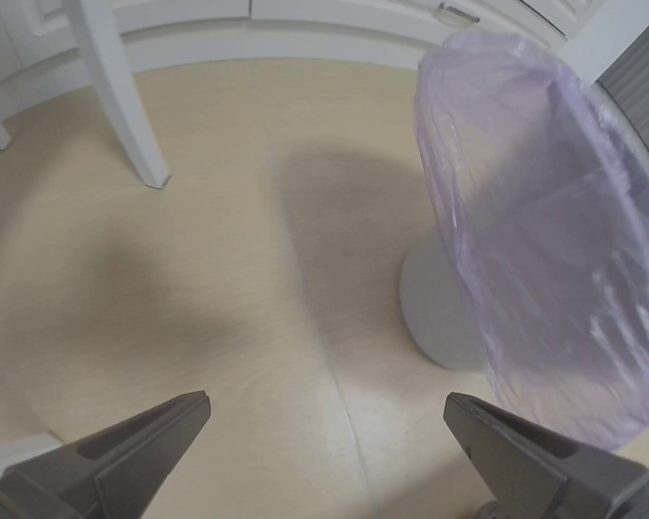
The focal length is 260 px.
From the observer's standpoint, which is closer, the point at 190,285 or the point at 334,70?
the point at 190,285

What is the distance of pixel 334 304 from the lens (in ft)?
0.92

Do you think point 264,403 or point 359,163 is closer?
point 264,403

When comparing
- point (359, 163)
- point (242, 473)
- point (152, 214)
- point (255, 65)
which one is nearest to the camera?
point (242, 473)

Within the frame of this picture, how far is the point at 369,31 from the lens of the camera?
1.341 feet

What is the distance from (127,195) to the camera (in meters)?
0.27

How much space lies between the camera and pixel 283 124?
1.190ft

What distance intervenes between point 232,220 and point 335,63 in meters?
0.41

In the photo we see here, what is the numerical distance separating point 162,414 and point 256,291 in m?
0.20

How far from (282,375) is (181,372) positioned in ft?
0.33

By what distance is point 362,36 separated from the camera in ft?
1.37

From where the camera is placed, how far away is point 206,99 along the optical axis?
0.35 m

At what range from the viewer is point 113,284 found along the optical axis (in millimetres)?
232

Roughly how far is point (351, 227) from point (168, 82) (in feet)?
1.32

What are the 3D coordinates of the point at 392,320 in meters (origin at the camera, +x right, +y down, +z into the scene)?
(0.078, 0.070, 0.288)

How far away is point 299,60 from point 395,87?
201 mm

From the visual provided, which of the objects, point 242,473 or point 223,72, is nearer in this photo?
point 242,473

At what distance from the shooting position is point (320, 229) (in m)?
0.31

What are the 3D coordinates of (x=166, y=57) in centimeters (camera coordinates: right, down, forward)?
(-27.9, -36.0, 34.7)

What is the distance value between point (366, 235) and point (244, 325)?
17.9 cm

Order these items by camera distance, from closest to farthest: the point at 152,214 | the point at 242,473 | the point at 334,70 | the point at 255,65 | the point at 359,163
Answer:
the point at 242,473 → the point at 152,214 → the point at 359,163 → the point at 255,65 → the point at 334,70

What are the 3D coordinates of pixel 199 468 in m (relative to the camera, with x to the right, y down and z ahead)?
(-0.121, 0.199, 0.189)

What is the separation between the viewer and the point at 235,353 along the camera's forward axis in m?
0.24
